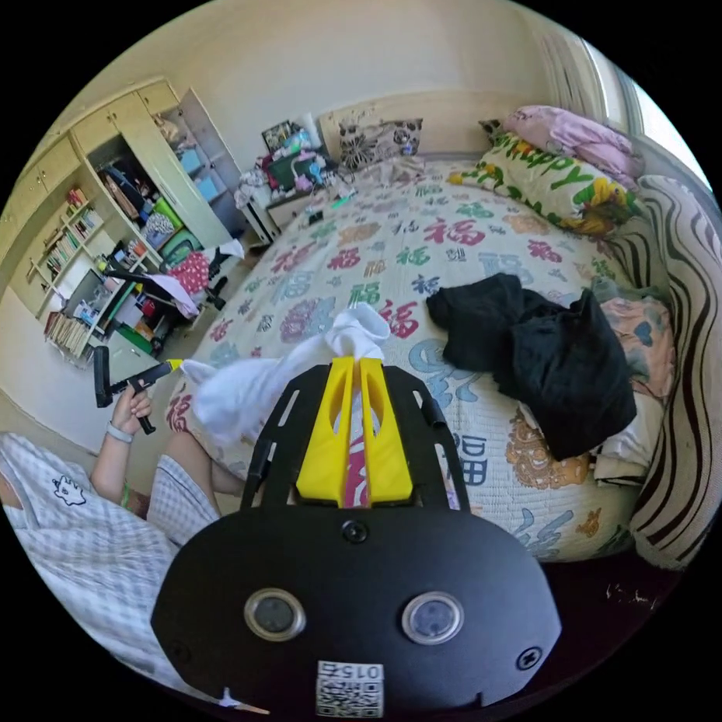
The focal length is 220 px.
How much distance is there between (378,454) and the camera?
0.069 m

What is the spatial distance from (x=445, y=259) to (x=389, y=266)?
18.5 centimetres

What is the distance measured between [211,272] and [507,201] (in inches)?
68.61

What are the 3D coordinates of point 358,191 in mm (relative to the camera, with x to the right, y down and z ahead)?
(-15, -1200, 1283)

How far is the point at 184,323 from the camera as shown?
2129 millimetres

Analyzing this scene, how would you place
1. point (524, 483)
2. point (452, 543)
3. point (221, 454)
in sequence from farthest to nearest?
point (221, 454) > point (524, 483) > point (452, 543)

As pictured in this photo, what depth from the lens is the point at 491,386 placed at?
0.408 metres

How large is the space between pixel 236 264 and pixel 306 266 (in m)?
2.088

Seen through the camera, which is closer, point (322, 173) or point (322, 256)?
point (322, 256)

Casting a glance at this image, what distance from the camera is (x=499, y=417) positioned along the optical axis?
37.4cm

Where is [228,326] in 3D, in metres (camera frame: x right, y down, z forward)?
(-0.565, -0.151, 0.823)

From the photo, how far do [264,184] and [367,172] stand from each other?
3.867 ft

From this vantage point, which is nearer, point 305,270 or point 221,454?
point 221,454

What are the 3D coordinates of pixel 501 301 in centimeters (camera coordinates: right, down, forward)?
(28.4, -12.0, 37.9)

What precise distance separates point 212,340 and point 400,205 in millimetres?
1119

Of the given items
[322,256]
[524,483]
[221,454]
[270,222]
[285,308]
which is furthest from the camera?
[270,222]

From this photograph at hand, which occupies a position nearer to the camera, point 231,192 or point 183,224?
point 183,224

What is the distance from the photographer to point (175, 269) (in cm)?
126.3

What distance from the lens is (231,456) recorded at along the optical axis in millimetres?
506

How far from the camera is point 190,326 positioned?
2.088 meters

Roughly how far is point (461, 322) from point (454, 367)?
0.327 feet

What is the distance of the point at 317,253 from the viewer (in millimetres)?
868

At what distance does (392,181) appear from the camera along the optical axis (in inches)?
48.07
